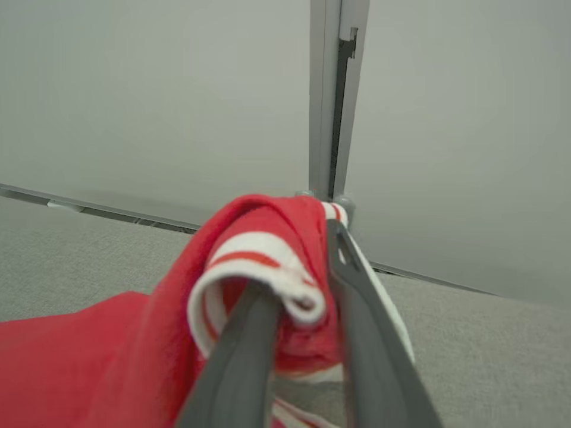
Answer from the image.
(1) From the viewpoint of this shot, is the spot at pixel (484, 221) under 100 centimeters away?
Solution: yes
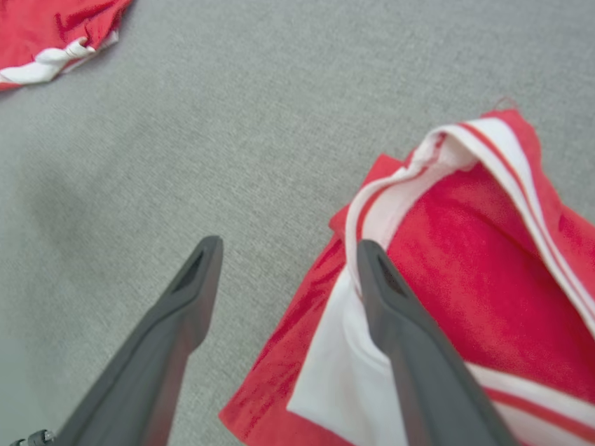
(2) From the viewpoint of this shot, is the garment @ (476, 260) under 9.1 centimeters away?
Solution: no
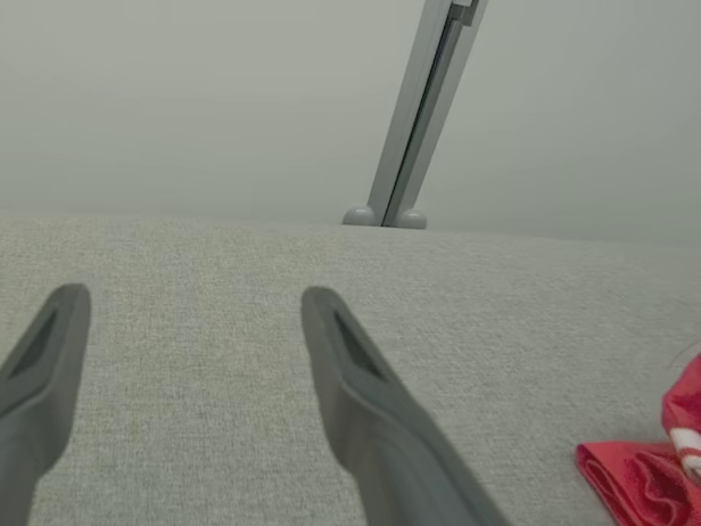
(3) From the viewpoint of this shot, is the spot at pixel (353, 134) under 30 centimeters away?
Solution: no
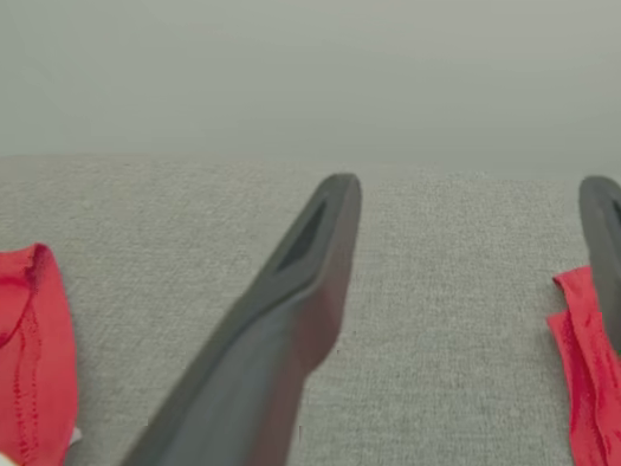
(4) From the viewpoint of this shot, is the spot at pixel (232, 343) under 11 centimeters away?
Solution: yes
